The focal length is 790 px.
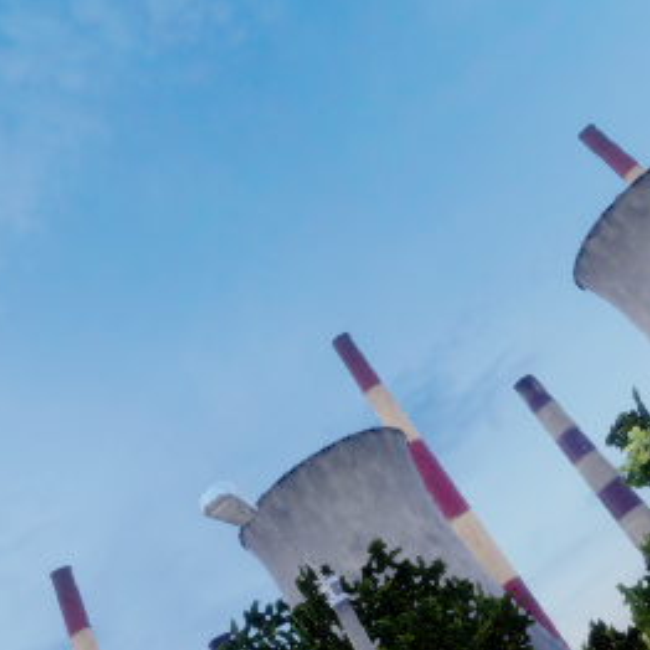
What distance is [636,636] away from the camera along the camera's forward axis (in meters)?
18.0

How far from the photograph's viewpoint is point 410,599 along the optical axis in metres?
17.5

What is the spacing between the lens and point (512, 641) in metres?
15.5

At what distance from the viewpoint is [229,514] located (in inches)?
473
